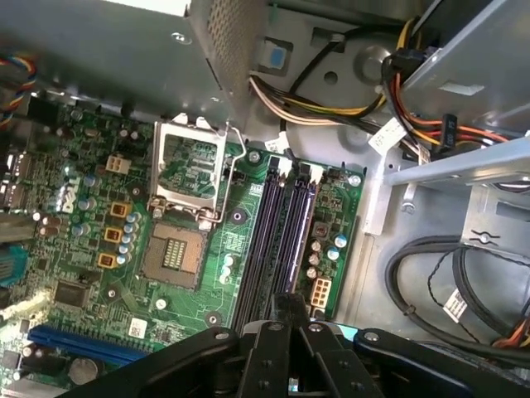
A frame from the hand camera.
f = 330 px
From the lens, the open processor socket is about 231 millimeters away.
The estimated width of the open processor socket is 41 millimeters.
